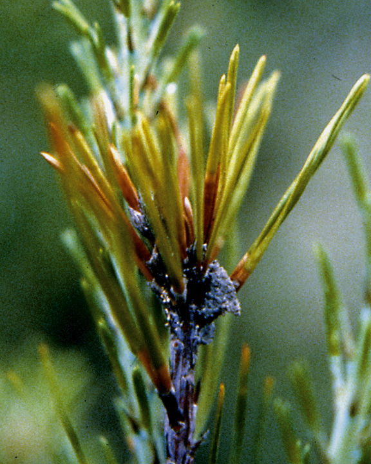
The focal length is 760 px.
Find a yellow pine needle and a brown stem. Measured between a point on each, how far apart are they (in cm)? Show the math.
Yellow pine needle: pixel (299, 182), depth ≈ 7.9 cm
Brown stem: pixel (185, 405), depth ≈ 8.3 cm
Gap across the image ≈ 2.7 cm
Depth gap = 8.3 - 7.9 = 0.4 cm
Total distance = √(gap across the image² + depth gap²) = √(2.7² + 0.4²) = 2.7 cm
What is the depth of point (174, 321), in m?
0.083
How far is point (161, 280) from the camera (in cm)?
8.4
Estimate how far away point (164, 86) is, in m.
0.101
